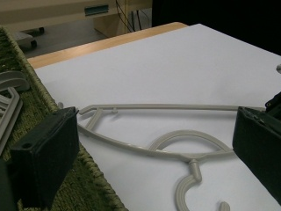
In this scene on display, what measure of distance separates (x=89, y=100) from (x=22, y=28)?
4.141 ft

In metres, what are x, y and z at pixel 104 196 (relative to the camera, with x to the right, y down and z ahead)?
(-0.022, 0.057, 0.118)

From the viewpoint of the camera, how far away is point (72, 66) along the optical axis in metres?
0.437

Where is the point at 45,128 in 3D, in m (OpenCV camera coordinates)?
(-0.037, 0.009, 0.073)

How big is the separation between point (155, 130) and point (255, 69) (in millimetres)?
346

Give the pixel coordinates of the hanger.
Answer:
[161, 105]

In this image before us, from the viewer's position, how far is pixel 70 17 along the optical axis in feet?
4.752

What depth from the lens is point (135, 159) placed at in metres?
0.269

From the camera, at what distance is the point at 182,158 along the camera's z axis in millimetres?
269

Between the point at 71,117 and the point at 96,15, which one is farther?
the point at 96,15

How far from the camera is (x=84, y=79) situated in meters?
0.402

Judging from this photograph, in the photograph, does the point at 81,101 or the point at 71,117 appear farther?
the point at 81,101

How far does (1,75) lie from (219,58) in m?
0.496

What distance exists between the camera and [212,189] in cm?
24.5

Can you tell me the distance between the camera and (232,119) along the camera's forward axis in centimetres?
34.4

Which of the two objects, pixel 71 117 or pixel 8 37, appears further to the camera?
pixel 8 37

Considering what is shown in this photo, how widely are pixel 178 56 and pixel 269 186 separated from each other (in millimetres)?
464

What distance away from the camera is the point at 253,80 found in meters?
0.446
